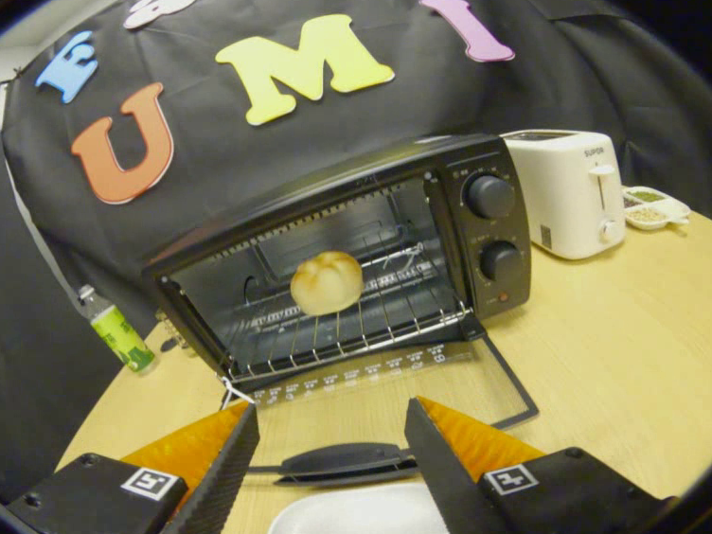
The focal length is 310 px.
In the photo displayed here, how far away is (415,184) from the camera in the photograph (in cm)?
19.8

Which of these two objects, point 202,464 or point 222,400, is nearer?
point 202,464

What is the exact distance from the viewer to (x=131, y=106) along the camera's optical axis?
1.615 feet

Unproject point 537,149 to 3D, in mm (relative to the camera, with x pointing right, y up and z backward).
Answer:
(179, 136, -245)

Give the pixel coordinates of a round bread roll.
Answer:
(326, 282)

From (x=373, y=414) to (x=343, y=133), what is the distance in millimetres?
549

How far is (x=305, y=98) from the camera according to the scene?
0.534m

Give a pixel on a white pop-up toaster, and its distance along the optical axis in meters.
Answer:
(570, 191), 0.241 meters

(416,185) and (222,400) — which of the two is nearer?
(416,185)

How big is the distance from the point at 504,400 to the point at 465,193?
0.163 meters

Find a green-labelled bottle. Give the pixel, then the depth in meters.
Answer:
[120,330], 0.377 meters

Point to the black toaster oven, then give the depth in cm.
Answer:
[475, 224], 20.2 cm

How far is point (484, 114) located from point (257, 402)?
0.708m

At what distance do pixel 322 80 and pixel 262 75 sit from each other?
0.424 ft

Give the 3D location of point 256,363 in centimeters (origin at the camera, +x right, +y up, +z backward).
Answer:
(-9.5, -10.4, -27.2)

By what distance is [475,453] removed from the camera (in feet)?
0.271

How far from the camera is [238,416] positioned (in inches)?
4.65

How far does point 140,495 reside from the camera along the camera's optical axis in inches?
1.64

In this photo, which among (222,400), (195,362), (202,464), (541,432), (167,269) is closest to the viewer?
(202,464)

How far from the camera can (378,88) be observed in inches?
20.83

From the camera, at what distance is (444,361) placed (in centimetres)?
24.2
